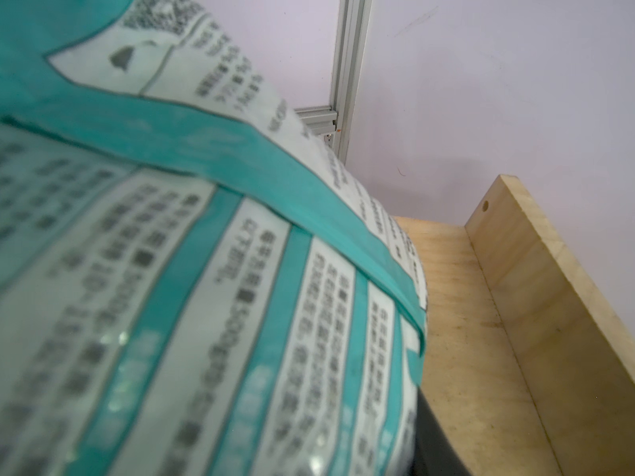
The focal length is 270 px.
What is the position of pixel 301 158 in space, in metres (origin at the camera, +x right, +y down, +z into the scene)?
(-0.004, -0.019, 0.069)

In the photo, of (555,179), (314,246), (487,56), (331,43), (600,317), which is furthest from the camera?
(331,43)

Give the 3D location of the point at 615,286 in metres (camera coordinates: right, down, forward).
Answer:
(0.220, 0.034, 0.183)

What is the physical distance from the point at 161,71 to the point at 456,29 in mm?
286

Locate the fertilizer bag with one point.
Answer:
[206, 288]

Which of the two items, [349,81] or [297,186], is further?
[349,81]

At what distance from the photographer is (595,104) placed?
16.7 cm

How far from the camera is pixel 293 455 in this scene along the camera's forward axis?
0.156ft

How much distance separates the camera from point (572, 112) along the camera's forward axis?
0.180 metres

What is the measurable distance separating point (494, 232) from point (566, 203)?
75 mm

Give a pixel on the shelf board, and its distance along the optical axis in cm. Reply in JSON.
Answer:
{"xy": [475, 329], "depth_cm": 15.9}

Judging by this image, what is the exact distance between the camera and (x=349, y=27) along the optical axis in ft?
1.163

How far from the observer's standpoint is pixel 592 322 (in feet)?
0.356

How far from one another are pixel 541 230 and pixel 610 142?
0.091 m

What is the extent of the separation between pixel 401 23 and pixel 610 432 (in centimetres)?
36.2

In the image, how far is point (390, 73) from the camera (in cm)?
33.4

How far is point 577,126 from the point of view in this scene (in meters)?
0.179

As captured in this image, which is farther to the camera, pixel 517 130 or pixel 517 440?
pixel 517 130

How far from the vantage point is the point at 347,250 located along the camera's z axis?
2.60 inches
